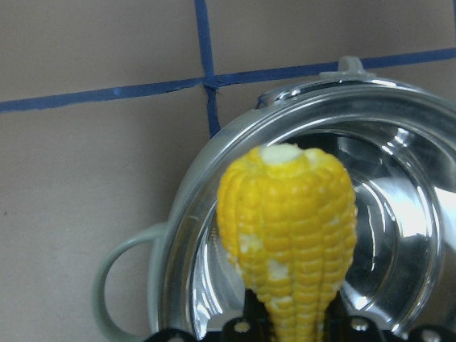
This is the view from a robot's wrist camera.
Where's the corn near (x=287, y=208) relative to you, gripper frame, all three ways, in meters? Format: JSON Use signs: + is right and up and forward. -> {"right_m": -0.003, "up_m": 0.046, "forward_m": -0.034}
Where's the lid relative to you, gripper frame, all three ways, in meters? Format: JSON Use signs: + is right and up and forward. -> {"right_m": 0.110, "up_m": 0.036, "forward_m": 0.114}
